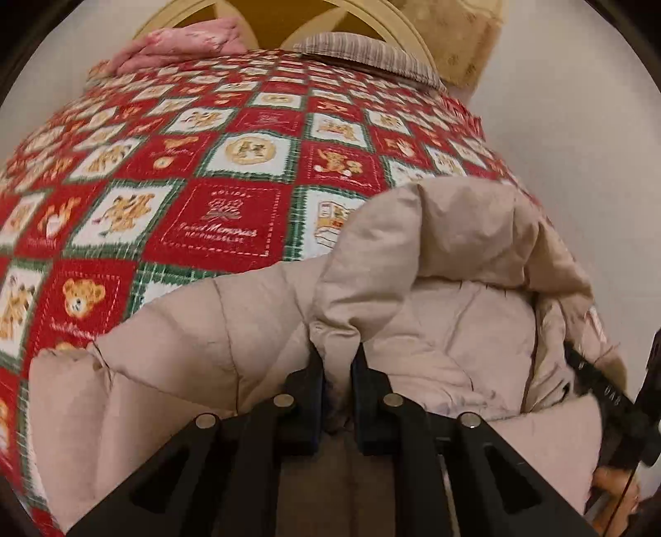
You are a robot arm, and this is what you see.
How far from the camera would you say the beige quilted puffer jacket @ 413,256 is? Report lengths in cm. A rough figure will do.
Its depth is about 12 centimetres.
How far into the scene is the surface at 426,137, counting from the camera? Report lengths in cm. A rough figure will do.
Its depth is about 38 centimetres.
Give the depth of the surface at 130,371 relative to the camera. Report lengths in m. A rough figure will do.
Approximately 0.08 metres.
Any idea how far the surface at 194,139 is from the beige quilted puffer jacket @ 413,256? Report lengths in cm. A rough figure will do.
Around 27 centimetres, point to point.
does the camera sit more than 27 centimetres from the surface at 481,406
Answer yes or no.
No.
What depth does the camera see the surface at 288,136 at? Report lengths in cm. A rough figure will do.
It's 26 centimetres away.
